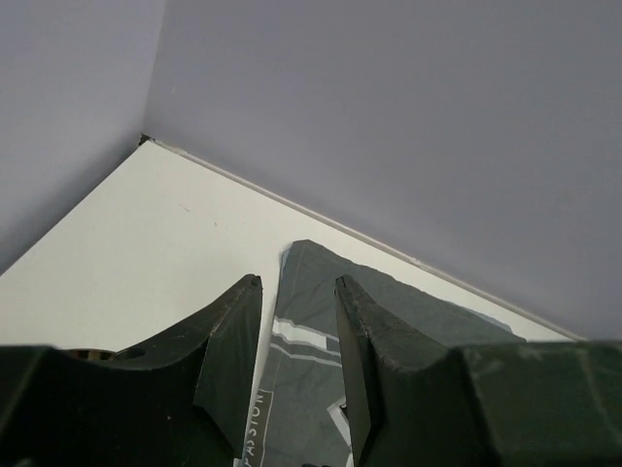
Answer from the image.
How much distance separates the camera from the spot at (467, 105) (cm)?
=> About 64.2 cm from the camera.
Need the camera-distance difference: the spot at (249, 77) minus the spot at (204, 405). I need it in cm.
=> Estimated 58.0 cm.
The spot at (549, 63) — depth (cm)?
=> Estimated at 58.8 cm.
